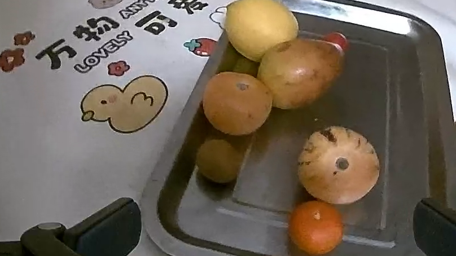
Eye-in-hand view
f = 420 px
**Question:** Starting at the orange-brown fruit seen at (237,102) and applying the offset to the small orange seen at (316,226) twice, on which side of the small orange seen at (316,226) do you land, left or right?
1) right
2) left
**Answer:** 1) right

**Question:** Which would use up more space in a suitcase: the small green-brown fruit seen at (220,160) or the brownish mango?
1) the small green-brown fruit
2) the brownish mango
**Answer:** 2) the brownish mango

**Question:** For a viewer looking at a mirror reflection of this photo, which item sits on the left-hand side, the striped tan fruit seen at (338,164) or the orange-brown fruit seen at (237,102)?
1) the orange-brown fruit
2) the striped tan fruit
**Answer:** 2) the striped tan fruit

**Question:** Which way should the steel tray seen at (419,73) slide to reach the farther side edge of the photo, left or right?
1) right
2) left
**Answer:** 2) left

